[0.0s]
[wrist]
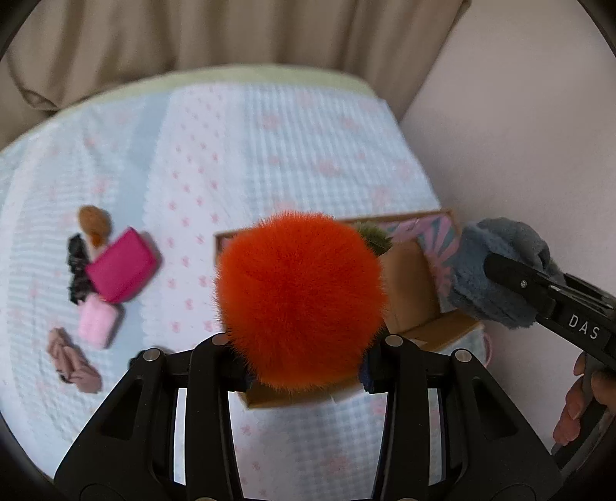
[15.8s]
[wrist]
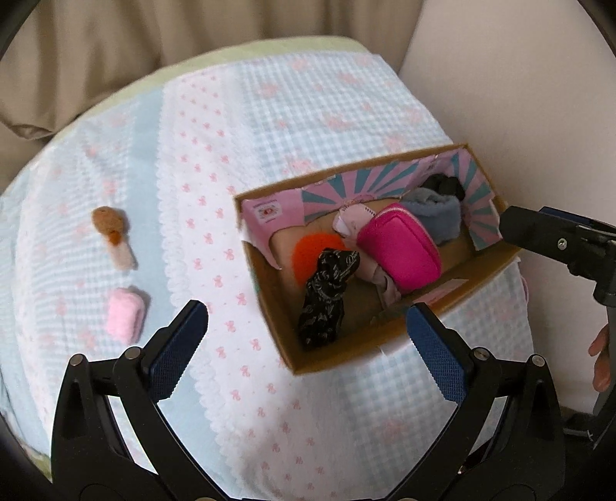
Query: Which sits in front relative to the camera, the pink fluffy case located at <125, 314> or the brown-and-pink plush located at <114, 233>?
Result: That would be the pink fluffy case.
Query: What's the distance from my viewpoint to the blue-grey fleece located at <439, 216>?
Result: I'd say 0.257 m.
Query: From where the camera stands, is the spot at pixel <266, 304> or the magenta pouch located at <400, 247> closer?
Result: The spot at pixel <266, 304> is closer to the camera.
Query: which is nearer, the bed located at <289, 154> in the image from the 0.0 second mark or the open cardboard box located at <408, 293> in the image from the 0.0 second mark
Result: The open cardboard box.
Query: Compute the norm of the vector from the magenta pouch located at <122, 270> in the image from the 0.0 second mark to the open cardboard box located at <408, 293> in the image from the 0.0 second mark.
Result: About 0.436 m, straight-line.
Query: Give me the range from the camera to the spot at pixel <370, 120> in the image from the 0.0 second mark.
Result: The depth is 0.523 m.
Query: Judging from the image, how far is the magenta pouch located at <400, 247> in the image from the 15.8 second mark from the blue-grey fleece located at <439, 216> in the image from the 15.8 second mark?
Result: Best guess: 0.065 m.
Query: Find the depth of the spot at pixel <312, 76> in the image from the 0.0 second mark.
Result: About 0.573 m from the camera.
